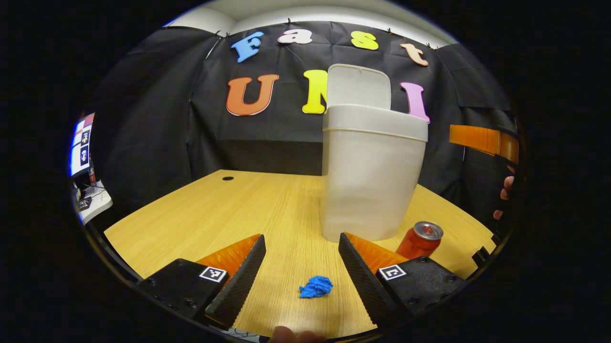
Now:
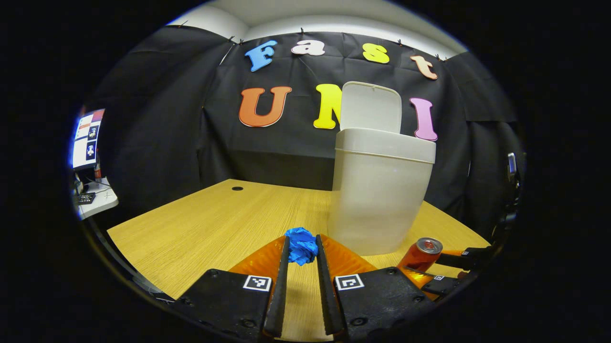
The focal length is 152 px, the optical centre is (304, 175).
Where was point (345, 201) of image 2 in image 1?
[335, 182]
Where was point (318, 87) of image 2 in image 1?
[305, 74]
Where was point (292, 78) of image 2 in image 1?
[280, 66]
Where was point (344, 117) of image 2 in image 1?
[330, 99]
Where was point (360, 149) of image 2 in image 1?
[347, 126]
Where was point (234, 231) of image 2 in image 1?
[224, 220]
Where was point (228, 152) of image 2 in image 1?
[217, 143]
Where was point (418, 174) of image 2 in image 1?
[410, 152]
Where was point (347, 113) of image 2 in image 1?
[334, 94]
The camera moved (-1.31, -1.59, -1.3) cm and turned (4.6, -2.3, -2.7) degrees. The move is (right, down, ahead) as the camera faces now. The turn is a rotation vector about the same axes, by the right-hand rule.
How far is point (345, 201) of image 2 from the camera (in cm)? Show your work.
In image 1: (335, 182)
Lens distortion: small
Without the rotation = (335, 182) rotated by (-4.6, 2.3, 2.7) degrees = (341, 196)
Shift in y = 196 - 201 = -5 px, too small to triangulate
Depth ≈ 24.8 cm
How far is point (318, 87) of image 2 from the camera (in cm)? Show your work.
In image 1: (305, 74)
Lens distortion: too large to triangulate
Depth ≈ 67.2 cm
